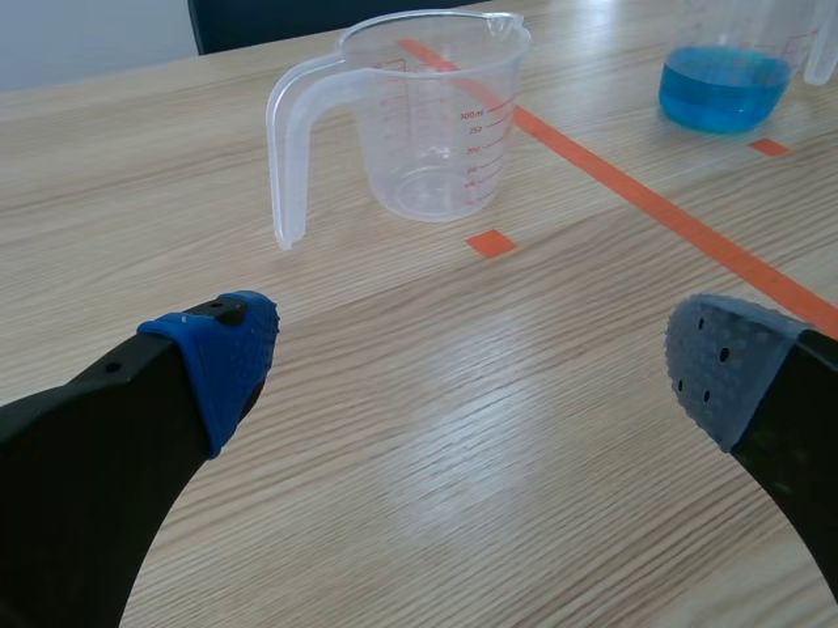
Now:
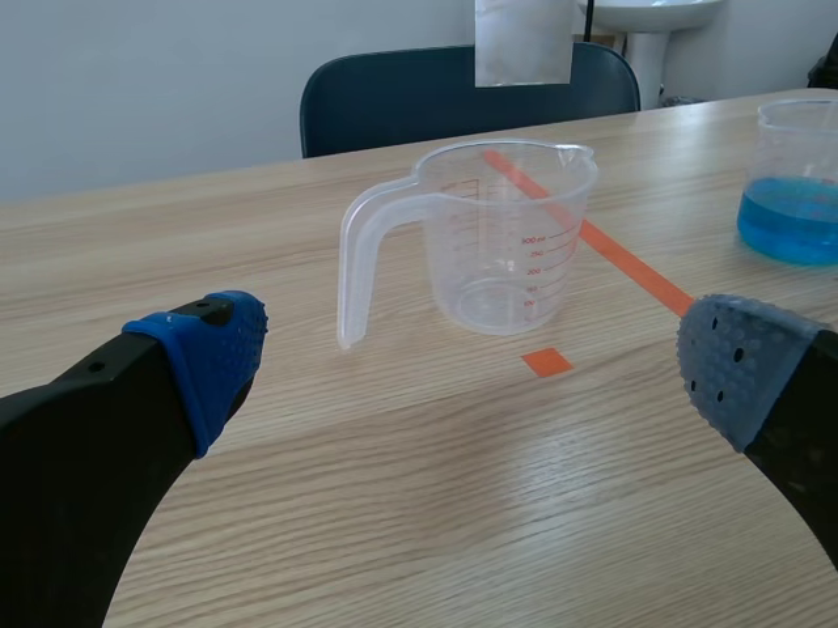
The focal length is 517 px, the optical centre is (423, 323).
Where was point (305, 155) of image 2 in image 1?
[202, 51]
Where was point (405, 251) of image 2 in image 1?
[332, 147]
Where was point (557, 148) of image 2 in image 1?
[485, 17]
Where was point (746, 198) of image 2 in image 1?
[668, 68]
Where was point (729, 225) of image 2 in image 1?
[651, 100]
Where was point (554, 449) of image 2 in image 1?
[508, 322]
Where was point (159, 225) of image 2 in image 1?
[42, 139]
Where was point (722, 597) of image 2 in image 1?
[668, 428]
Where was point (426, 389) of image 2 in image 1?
[375, 281]
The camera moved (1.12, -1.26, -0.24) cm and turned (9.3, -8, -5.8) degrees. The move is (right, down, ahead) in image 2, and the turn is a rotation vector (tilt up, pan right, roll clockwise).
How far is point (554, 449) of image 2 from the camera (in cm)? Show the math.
Match in image 1: (508, 322)
Lens distortion: small
Corrected for the turn = (508, 322) rotated by (-9.3, 8, 5.8) degrees = (582, 421)
Disparity in x = 582 − 554 = 28 px
Pixels from centre = 582 − 423 = 159 px
Depth = (focal length × move right − pixels from centre × move ahead) / disparity = (517 × 1.12 − 159 × (-0.24)) / 28 = (579.04 − (-38.16)) / 28 = 617.2 / 28 = 22.0 cm
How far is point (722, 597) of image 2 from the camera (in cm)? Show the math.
Match in image 1: (668, 428)
Lens distortion: small
Corrected for the turn = (668, 428) rotated by (-9.3, 8, 5.8) degrees = (762, 564)
Disparity in x = 762 − 722 = 40 px
Pixels from centre = 762 − 423 = 339 px
Depth = (focal length × move right − pixels from centre × move ahead) / disparity = (517 × 1.12 − 339 × (-0.24)) / 40 = (579.04 − (-81.36)) / 40 = 660.4 / 40 = 16.5 cm
